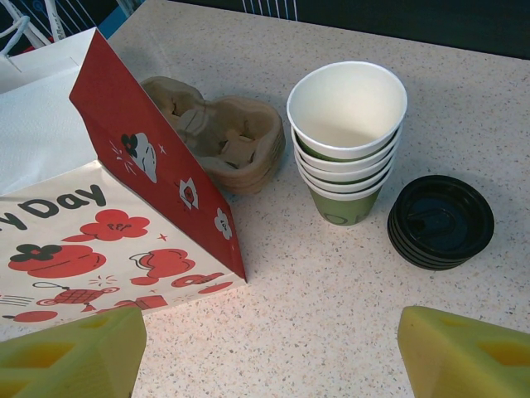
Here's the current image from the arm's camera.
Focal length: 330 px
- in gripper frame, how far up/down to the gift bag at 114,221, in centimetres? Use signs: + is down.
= +2.7
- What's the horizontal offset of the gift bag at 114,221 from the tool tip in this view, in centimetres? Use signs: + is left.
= +9.5
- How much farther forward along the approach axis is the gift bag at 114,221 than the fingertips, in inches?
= 4.1
